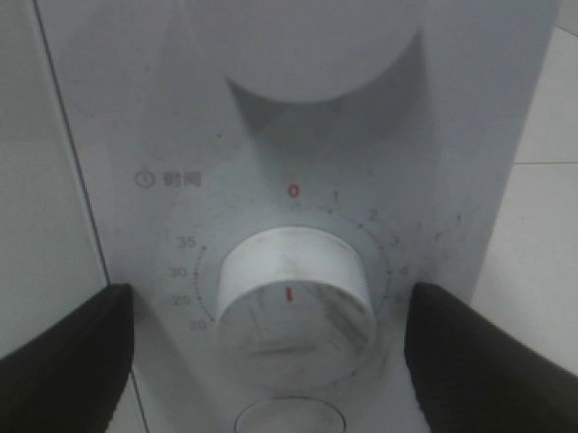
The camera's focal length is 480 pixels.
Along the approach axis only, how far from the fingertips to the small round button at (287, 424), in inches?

The along-axis distance from the fingertips to the small round button at (287, 424) works out to 0.6 in.

